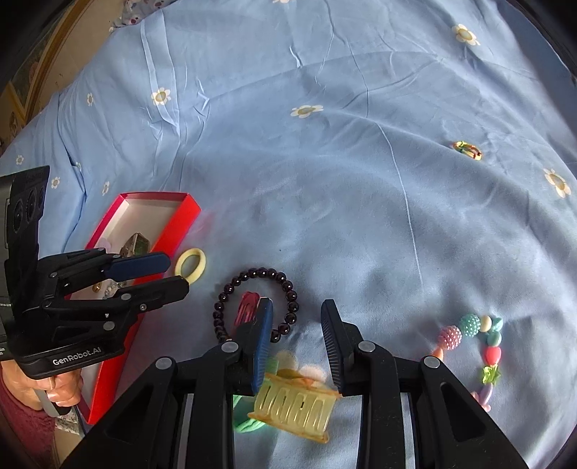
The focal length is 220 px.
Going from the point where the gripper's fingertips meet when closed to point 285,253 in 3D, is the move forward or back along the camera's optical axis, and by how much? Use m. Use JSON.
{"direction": "forward", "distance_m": 0.030}

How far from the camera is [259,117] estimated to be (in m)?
0.29

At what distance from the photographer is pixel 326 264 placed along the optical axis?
0.14 metres

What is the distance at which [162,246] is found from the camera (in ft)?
0.62

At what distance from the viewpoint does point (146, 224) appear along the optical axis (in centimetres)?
25.2

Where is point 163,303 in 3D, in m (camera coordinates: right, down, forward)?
(-0.087, 0.038, 0.127)

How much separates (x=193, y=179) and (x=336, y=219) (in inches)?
8.40

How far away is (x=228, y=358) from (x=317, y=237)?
10.6 cm

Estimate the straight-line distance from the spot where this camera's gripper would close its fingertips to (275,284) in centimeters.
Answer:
2.7

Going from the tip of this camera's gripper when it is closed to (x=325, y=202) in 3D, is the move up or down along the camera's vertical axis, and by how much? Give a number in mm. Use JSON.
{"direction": "up", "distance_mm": 71}

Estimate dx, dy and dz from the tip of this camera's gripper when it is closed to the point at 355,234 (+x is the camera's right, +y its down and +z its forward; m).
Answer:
(0.041, -0.045, 0.016)

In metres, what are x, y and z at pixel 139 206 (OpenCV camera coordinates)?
(-0.243, -0.064, 0.284)

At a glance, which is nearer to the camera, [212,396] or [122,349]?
[212,396]

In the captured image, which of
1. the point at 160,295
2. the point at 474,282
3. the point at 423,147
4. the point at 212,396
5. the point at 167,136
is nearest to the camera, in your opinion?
the point at 212,396

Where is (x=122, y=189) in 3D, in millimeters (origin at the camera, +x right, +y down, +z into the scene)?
(-407, -137, 400)

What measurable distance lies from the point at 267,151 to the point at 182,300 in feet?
0.56

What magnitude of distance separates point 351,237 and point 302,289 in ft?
0.16

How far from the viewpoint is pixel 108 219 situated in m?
0.28

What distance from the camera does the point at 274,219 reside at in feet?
0.59

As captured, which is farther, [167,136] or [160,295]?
[167,136]

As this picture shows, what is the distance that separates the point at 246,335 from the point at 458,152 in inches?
8.13

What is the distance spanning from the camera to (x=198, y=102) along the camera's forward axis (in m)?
0.33

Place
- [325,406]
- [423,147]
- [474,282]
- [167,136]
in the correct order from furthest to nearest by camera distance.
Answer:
[167,136] → [423,147] → [474,282] → [325,406]

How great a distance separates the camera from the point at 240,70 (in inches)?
11.80

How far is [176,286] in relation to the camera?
0.14m
